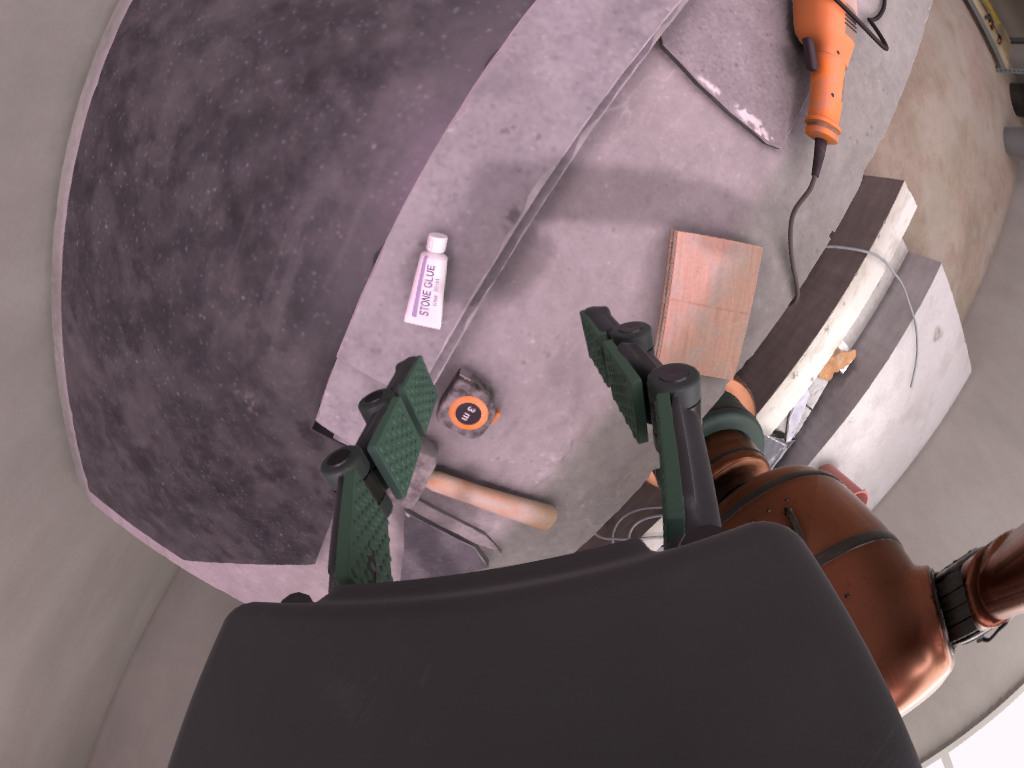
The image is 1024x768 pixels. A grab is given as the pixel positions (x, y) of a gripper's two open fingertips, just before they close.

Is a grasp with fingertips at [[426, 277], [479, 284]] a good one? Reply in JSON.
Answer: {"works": false, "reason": "finger_hits_object"}

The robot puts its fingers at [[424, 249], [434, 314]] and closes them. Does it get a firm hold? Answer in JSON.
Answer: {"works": false, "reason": "too_narrow"}

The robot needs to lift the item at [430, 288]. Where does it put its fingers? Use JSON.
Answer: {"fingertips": [[404, 275], [457, 280]]}

